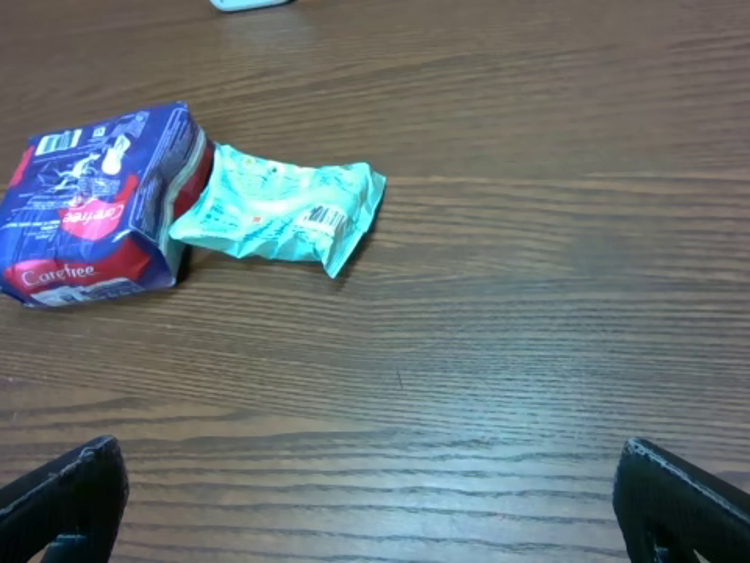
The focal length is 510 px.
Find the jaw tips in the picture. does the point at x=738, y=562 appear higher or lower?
lower
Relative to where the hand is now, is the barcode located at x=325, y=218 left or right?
left
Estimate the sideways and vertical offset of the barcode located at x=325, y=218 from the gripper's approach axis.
left 26 millimeters, then down 20 millimeters
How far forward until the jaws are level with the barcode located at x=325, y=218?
about 214 millimeters
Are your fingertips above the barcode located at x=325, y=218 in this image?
no
